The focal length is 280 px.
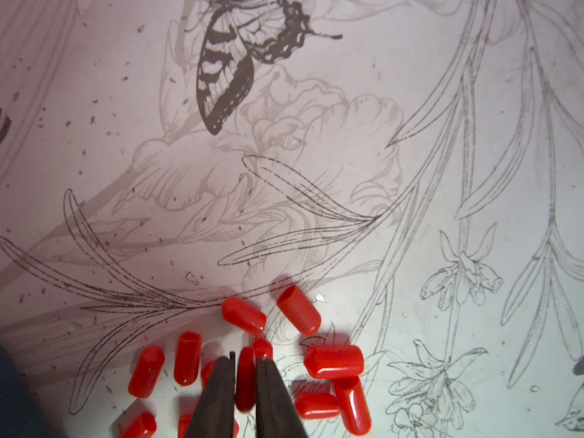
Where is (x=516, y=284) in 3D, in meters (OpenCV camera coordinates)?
(0.101, 0.028, 0.147)

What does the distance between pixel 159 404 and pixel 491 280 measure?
0.153m

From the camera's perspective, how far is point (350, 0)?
4.52 inches

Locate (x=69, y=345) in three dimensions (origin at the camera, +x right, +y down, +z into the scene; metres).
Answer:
(-0.084, 0.045, 0.093)

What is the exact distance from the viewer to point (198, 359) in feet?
0.334

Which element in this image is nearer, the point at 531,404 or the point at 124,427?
the point at 124,427

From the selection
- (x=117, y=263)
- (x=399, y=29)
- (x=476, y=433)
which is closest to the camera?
(x=117, y=263)

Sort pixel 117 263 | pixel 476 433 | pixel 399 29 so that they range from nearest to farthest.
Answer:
pixel 117 263 < pixel 399 29 < pixel 476 433

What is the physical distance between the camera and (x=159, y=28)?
0.095 meters

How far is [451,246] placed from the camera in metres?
0.136

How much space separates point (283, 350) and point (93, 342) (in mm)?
75

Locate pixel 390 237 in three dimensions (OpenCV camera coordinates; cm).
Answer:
(4.0, 0.7, 12.7)

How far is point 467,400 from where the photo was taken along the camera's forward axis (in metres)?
0.145

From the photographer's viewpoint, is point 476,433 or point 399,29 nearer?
point 399,29

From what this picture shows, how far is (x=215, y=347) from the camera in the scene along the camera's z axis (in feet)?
0.359

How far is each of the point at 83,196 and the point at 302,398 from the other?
0.379ft

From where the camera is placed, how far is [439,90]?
12.9cm

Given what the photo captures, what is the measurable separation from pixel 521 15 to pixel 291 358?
6.65 inches

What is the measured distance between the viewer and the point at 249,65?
105 millimetres

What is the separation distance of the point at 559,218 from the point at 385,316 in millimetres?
94

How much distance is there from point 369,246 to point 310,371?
5.4 centimetres

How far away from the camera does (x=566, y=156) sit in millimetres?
149

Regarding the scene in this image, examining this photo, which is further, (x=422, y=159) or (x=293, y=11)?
(x=422, y=159)
